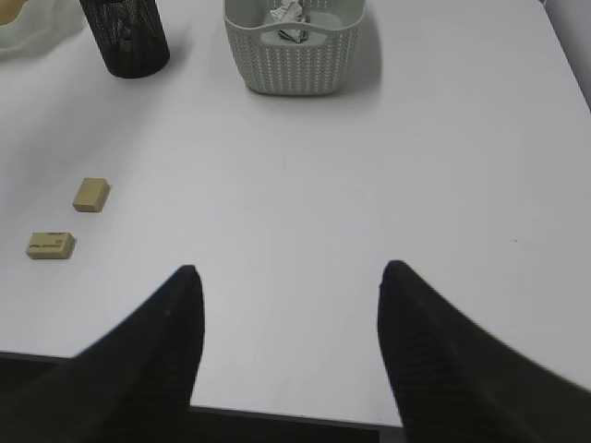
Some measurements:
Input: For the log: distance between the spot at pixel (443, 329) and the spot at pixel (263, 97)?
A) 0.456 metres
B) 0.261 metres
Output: A
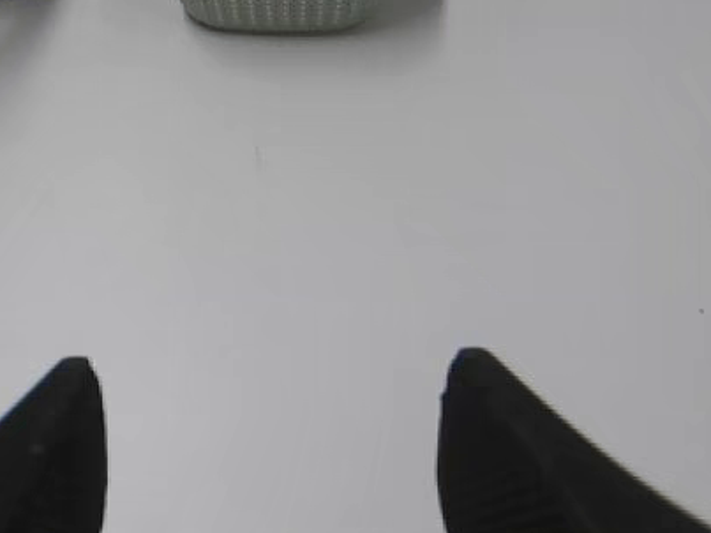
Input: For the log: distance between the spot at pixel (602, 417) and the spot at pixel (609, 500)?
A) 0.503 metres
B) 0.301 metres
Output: B
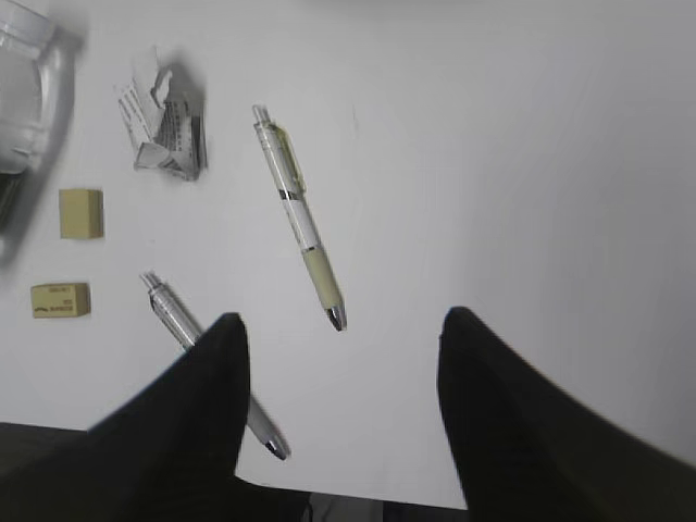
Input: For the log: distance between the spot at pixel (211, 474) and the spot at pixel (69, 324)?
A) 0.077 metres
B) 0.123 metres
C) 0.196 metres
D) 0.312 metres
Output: D
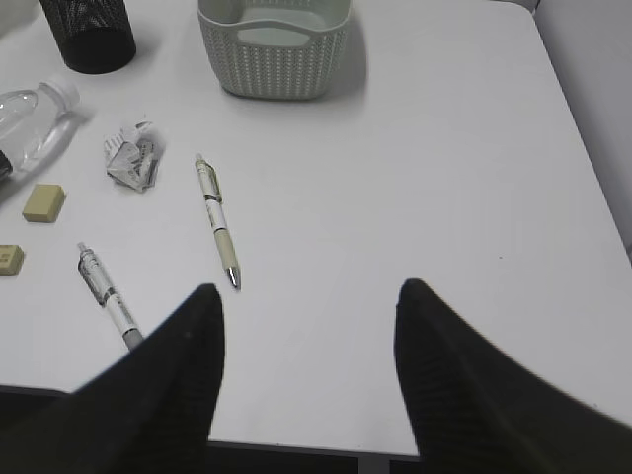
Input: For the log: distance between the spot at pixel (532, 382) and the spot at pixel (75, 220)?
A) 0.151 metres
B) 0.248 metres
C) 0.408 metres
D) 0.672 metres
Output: C
